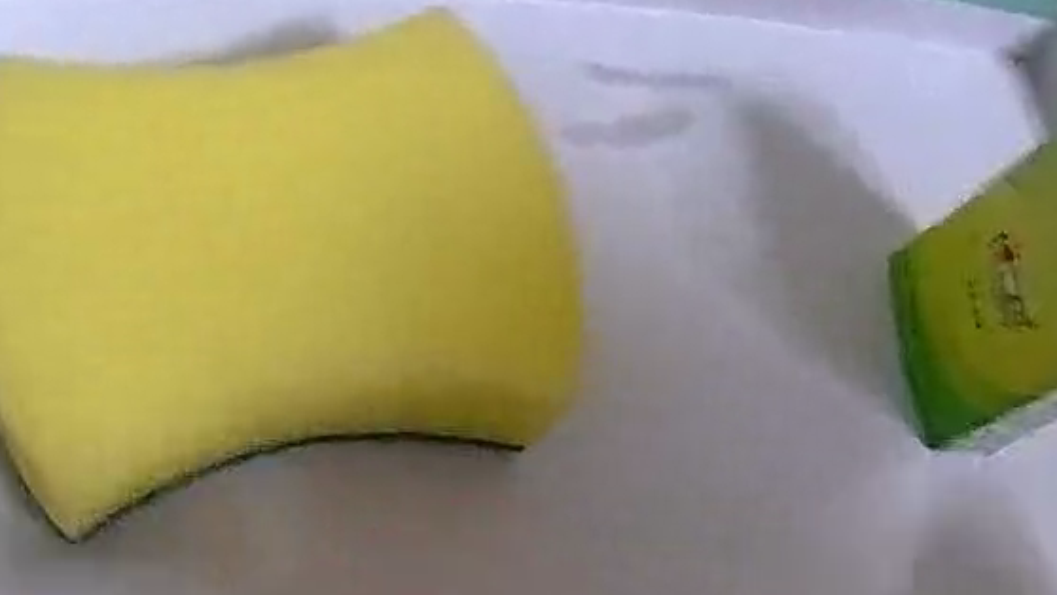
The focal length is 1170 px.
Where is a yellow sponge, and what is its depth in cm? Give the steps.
Location: (275, 254)
Edge pixels: (225, 60), (305, 444)
Size in the image = √((305 − 225)² + (444 − 60)²) = 392 px
Physical size ≈ 6.4 cm
Distance = focal length × physical size ÷ size in the image = 1170 × 6.4 ÷ 392 = 19.1 cm
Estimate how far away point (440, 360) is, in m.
0.178
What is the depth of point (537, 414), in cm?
18.7
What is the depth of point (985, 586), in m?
0.217
